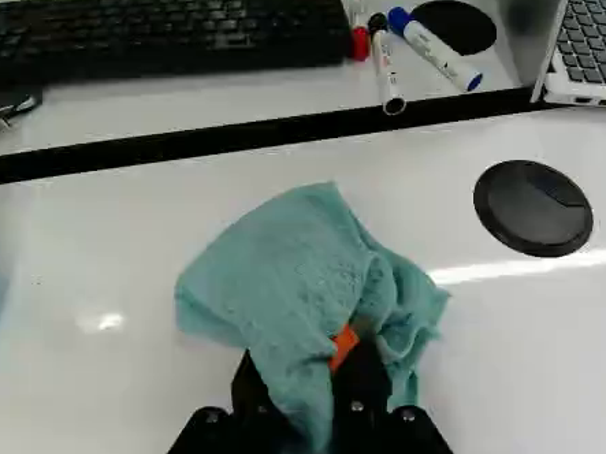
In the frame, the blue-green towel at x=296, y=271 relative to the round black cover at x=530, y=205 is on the left.
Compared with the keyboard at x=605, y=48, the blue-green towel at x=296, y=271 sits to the left in the photo.
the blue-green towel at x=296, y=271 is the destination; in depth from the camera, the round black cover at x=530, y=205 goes closer
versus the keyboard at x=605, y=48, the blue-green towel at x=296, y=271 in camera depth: closer
